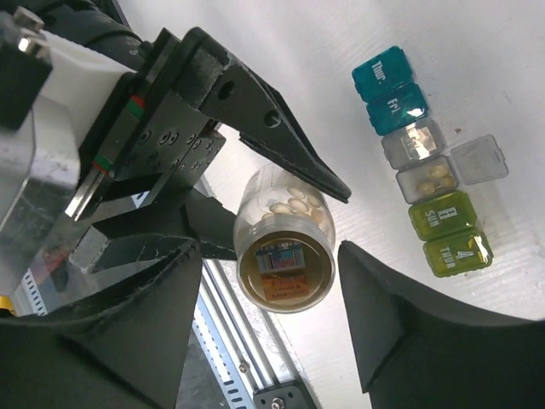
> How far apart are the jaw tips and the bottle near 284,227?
That's about 1 inch.
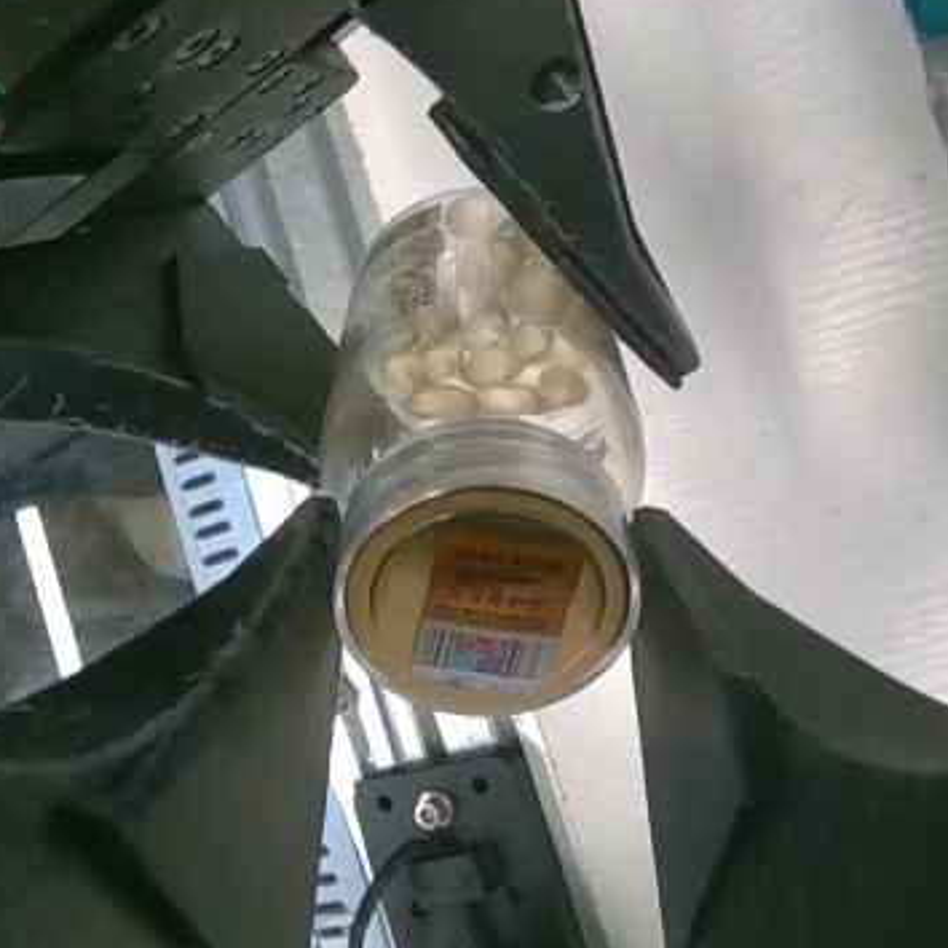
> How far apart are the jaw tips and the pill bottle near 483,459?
That's about 1 inch.
